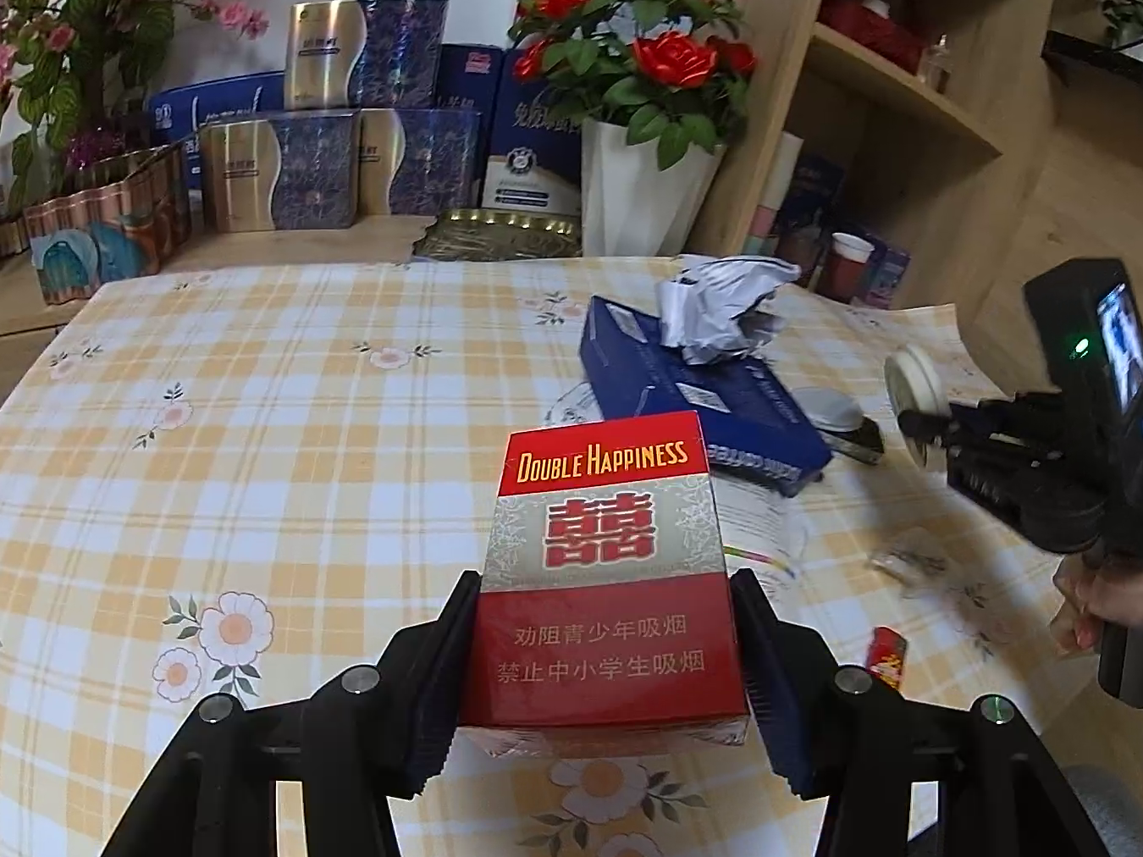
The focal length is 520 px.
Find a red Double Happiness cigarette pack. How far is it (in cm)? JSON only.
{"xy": [605, 648], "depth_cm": 9.5}
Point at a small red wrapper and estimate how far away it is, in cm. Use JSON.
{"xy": [887, 648], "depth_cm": 24.1}
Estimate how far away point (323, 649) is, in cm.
19.0
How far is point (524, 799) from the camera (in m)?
0.17
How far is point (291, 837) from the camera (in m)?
0.12
